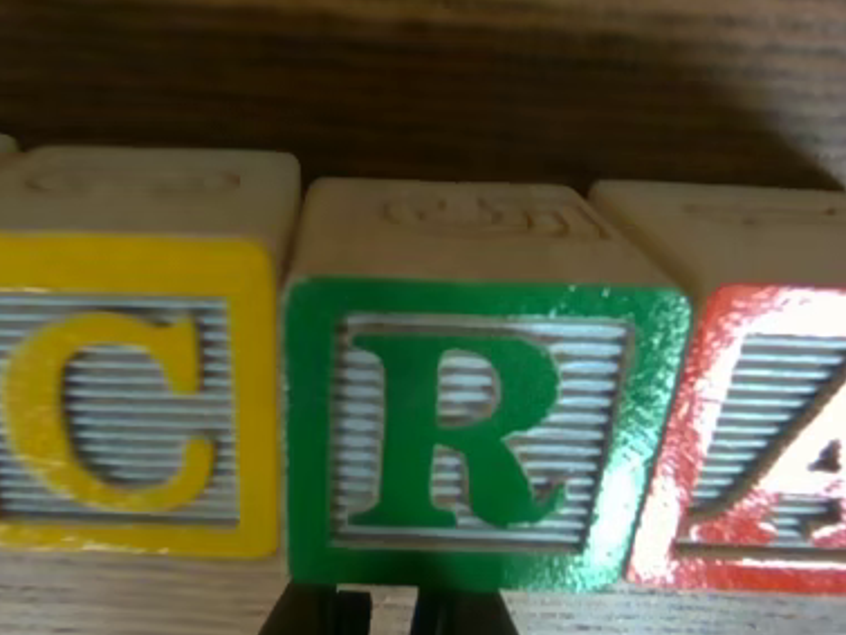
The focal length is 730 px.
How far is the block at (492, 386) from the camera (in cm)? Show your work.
Physical span ≈ 3.0 cm
Edge pixels: (288, 381), (670, 391)
Span in pixels = √((670 − 288)² + (391 − 381)²) = 382 px
Depth = focal length × physical span / span in pixels = 730 × 3.0 / 382 = 5.7 cm
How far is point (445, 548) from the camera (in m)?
0.06
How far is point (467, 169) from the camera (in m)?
0.08
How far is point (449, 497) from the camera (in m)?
0.06
